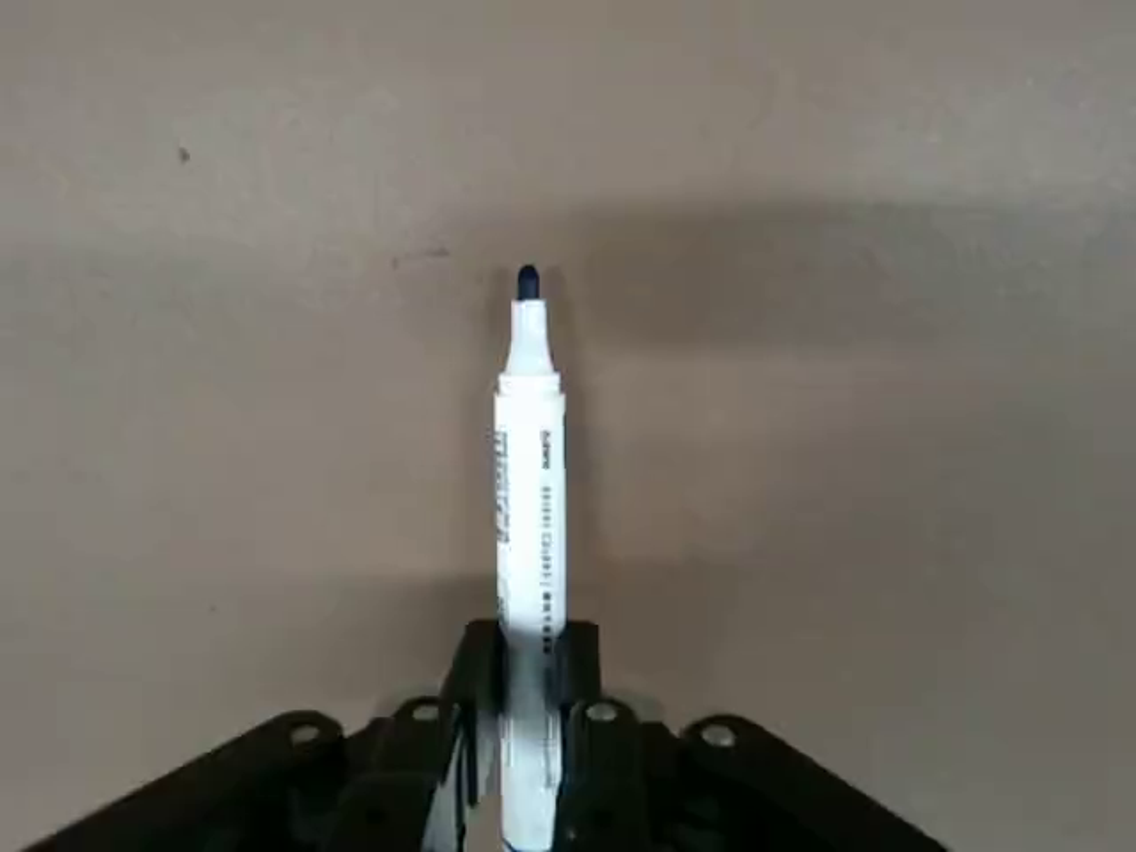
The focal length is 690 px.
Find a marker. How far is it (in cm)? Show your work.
Pixel: (529, 400)
Edges: (497, 559), (565, 559)
Apparent span = 565 − 497 = 68 px
Real span ≈ 1.4 cm
Distance = focal length × real span ÷ apparent span = 690 × 1.4 ÷ 68 = 14.2 cm
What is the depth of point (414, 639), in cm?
16.8
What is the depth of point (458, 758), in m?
0.111
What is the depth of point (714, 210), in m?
0.142
